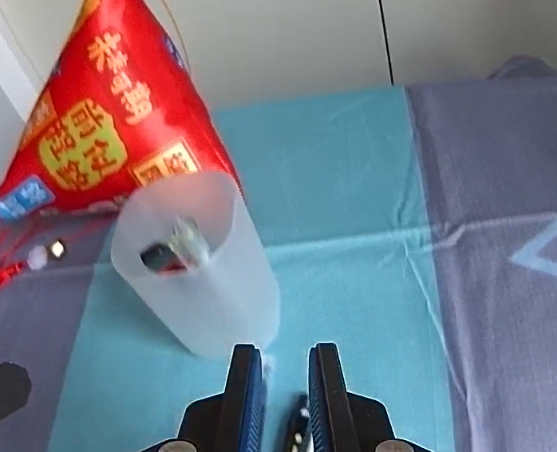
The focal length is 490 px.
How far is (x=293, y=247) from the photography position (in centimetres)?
33.2

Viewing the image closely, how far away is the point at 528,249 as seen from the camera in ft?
0.92

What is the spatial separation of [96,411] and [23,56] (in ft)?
1.96

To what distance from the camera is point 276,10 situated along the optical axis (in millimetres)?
583

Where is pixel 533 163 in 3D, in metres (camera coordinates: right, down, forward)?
(0.187, -0.046, 0.325)

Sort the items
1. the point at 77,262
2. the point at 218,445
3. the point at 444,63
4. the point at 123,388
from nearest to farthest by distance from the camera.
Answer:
the point at 218,445
the point at 123,388
the point at 77,262
the point at 444,63

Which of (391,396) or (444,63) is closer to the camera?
(391,396)

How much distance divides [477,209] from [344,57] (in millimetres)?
382

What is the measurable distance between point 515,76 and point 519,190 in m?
0.16

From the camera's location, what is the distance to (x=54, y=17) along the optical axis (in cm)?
60.3

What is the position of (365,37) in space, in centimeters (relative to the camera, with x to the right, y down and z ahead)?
(11.1, -24.4, 59.8)

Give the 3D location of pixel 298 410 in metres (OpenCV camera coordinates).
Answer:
(0.011, 0.101, 0.258)

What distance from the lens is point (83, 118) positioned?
1.032 ft

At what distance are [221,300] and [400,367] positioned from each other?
10.5 cm

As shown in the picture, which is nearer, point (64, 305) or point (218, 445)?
point (218, 445)

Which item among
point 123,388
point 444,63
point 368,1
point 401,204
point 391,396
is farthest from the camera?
point 444,63

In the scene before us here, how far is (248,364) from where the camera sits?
110 mm

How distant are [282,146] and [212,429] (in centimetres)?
33.8

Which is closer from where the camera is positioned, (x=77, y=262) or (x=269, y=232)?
(x=269, y=232)

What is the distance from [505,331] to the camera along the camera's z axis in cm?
25.4

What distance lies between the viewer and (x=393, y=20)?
574 millimetres

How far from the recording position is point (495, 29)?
560 mm

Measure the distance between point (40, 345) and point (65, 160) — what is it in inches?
5.47
